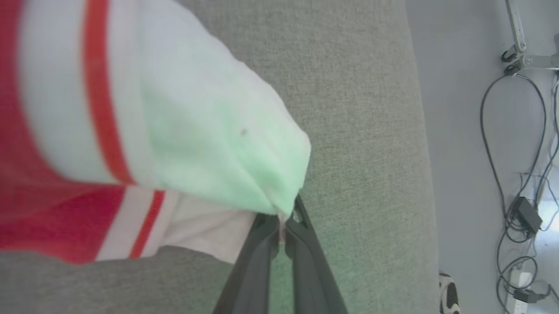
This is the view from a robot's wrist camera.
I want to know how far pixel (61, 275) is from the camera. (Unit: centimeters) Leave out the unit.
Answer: 8.3
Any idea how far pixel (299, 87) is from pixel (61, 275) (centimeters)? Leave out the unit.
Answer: 14.4
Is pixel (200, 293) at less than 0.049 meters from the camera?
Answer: No
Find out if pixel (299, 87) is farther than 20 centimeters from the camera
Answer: No
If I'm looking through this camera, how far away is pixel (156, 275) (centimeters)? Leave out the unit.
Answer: 9.5
